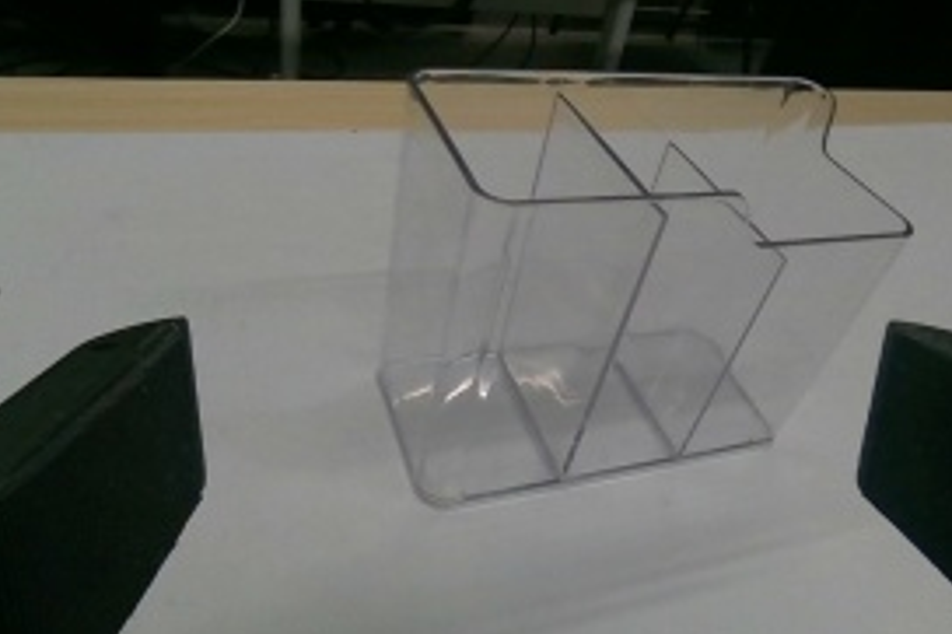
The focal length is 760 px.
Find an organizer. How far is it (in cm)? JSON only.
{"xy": [645, 250], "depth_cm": 18.2}
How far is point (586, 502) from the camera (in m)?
0.229
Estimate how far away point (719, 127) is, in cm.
23.9
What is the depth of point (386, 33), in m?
2.023
